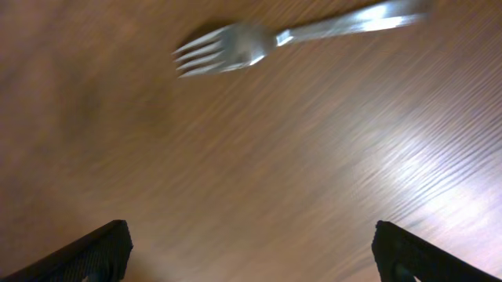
In the camera image, which one lacks the other on its left side: the fork @ <232, 47> or the metal handle @ <393, 14>?
the fork
If the gripper were directly over the fork @ <232, 47> but should be over the metal handle @ <393, 14>, which way should it shift to correct the error, right or left?
right
